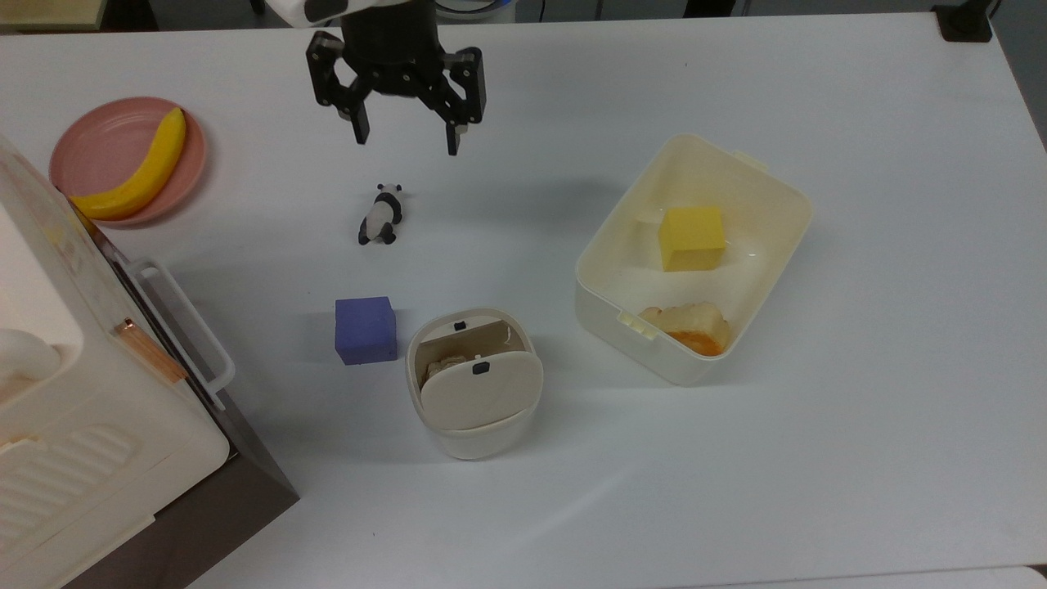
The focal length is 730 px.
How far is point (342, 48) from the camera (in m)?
0.598
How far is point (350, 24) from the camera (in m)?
0.539
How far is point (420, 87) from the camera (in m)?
0.600
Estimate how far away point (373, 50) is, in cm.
55.1
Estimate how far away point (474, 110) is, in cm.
62.0
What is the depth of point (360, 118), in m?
0.661
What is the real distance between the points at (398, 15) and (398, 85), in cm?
8.8
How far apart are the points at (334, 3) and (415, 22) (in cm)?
6.8
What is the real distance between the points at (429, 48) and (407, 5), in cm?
4.2
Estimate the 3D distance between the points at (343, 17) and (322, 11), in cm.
5.3
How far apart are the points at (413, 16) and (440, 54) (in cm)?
6.3
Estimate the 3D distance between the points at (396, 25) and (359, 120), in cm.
14.2
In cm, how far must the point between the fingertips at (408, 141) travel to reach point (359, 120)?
4.8
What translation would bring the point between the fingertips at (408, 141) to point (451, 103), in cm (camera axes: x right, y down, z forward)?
4.3, -2.5, -3.7
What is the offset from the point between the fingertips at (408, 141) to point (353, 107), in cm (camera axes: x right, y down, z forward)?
-4.1, -2.0, -4.3
